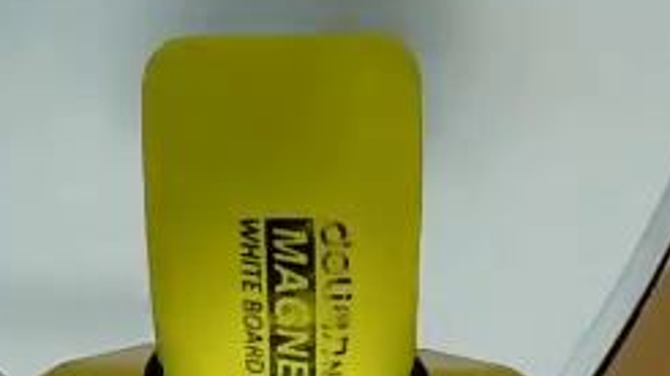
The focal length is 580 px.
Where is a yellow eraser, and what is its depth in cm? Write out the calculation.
Position in the image: (281, 137)
Edges: (153, 298), (415, 298)
Size in pixels = 415 − 153 = 262 px
Actual size ≈ 4.3 cm
Distance = focal length × actual size ÷ size in pixels = 580 × 4.3 ÷ 262 = 9.5 cm
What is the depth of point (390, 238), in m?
0.091
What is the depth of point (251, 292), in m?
0.088
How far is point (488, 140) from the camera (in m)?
0.213
